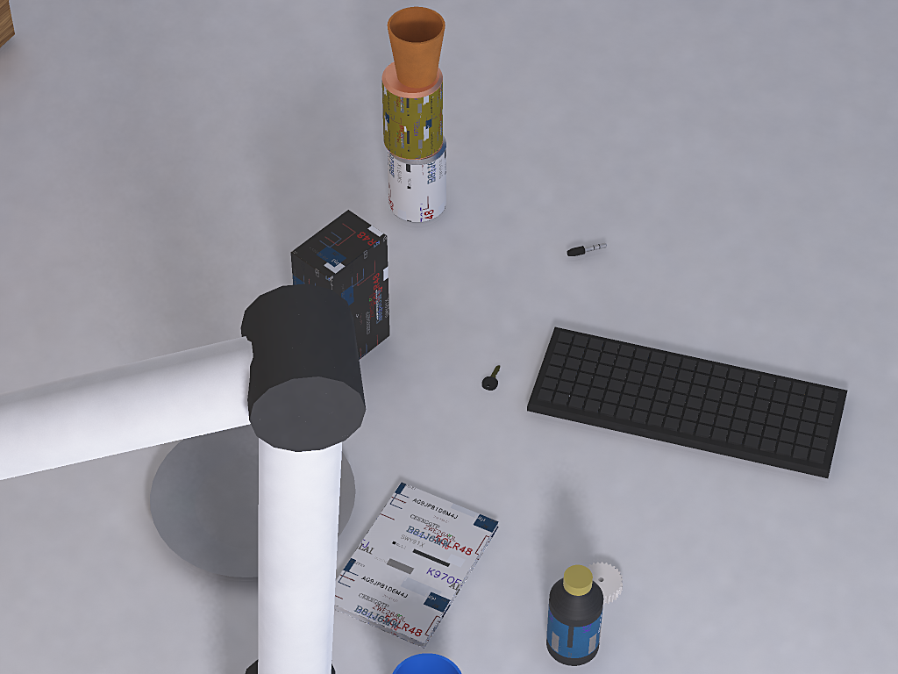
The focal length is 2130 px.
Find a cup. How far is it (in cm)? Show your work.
Location: (416, 45)
Opposite edges: (391, 47), (440, 47)
Size in the image = 440 - 391 = 49 px
Physical size ≈ 5.8 cm
Depth = focal length × physical size / size in the image = 2130 × 5.8 / 49 = 252.1 cm
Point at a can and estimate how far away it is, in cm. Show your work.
Location: (417, 186)
Opposite edges: (388, 179), (445, 179)
Size in the image = 445 - 388 = 57 px
Physical size ≈ 7.2 cm
Depth = focal length × physical size / size in the image = 2130 × 7.2 / 57 = 269.1 cm
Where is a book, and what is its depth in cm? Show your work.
Location: (412, 564)
Opposite edges: (366, 534), (458, 591)
Size in the image = √((458 - 366)² + (591 - 534)²) = 108 px
Physical size ≈ 12.6 cm
Depth = focal length × physical size / size in the image = 2130 × 12.6 / 108 = 248.5 cm
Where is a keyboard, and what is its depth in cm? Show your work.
Location: (689, 402)
Opposite edges: (540, 368), (837, 434)
Size in the image = √((837 - 540)² + (434 - 368)²) = 304 px
Physical size ≈ 35.6 cm
Depth = focal length × physical size / size in the image = 2130 × 35.6 / 304 = 249.4 cm
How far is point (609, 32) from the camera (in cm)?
297.7
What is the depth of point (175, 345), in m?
2.586
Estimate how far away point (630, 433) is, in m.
2.492
